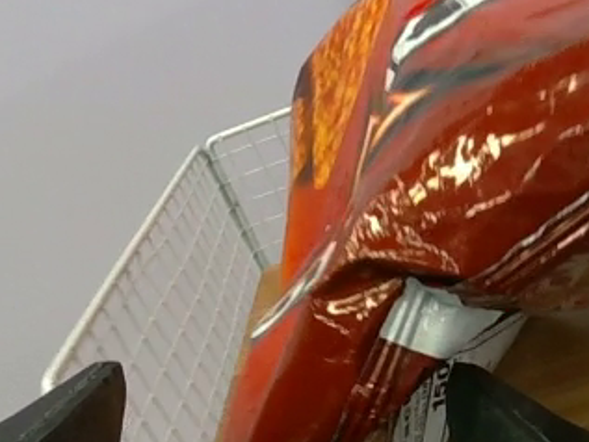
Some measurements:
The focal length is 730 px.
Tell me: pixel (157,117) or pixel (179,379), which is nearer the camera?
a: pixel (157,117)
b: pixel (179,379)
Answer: b
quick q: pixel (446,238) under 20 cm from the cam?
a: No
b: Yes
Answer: b
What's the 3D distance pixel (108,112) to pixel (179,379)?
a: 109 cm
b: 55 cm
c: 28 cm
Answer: c
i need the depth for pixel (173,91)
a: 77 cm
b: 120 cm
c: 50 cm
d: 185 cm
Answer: c
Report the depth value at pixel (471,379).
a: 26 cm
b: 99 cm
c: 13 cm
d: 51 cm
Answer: c
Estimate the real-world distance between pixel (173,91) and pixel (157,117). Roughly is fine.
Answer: 2 cm
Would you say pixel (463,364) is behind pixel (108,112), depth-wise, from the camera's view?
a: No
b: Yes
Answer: a
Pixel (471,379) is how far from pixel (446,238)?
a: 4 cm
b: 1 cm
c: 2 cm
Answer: a
